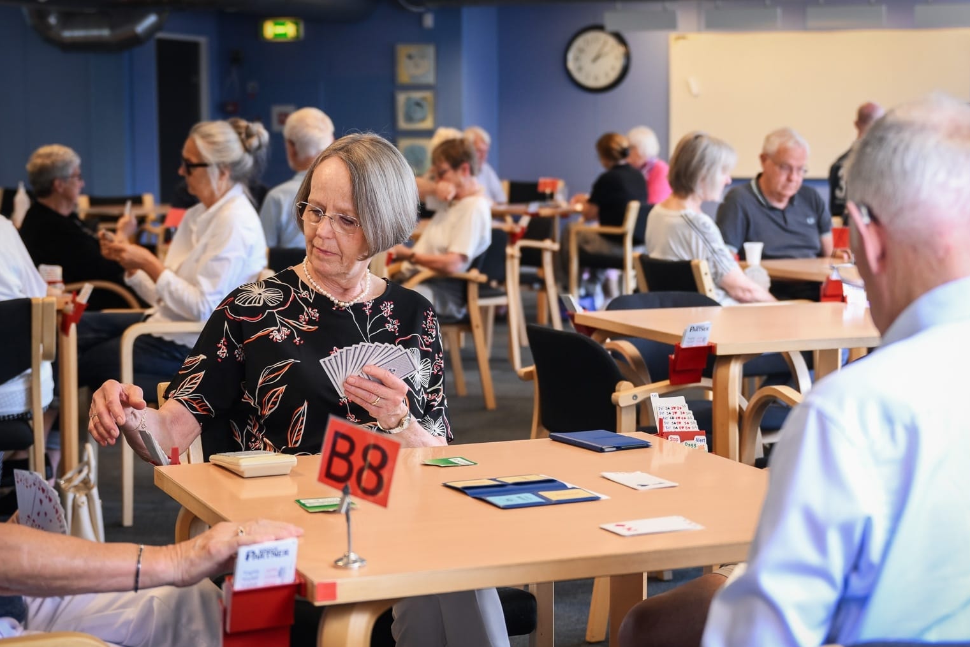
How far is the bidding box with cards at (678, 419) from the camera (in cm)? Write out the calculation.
Edges: (651, 393), (707, 451)
Physical size parallel to the image plane ≈ 15.8 cm
Size in pixels = √((707 - 651)² + (451 - 393)²) = 81 px
Focal length ≈ 1210 px
Depth = focal length · physical size / size in pixels = 1210 · 15.8 / 81 = 236.0 cm
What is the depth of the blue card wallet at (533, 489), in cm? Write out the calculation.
Edges: (444, 483), (602, 497)
Physical size parallel to the image plane ≈ 23.4 cm
Size in pixels = √((602 - 444)² + (497 - 483)²) = 159 px
Depth = focal length · physical size / size in pixels = 1210 · 23.4 / 159 = 178.1 cm
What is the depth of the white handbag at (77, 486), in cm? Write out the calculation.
Edges: (87, 442), (97, 541)
Physical size parallel to the image plane ≈ 25.1 cm
Size in pixels = √((97 - 87)² + (541 - 442)²) = 100 px
Depth = focal length · physical size / size in pixels = 1210 · 25.1 / 100 = 303.7 cm
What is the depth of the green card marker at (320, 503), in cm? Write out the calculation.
Edges: (295, 502), (339, 502)
Physical size parallel to the image plane ≈ 6.3 cm
Size in pixels = 339 - 295 = 44 px
Depth = focal length · physical size / size in pixels = 1210 · 6.3 / 44 = 173.2 cm
